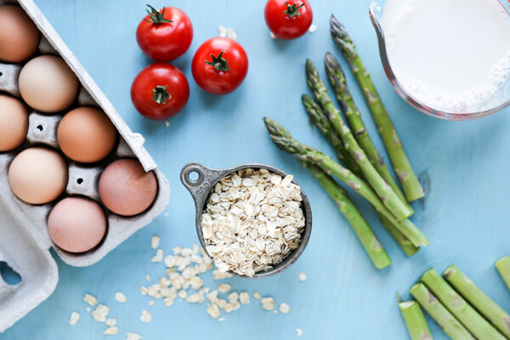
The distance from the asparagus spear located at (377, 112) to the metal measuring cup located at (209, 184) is 0.15 metres.
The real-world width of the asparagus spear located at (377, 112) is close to 0.01 metres.
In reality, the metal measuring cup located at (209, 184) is 0.08 metres wide.
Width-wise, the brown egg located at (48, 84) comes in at 0.04 metres.
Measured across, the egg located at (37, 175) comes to 0.04 metres.
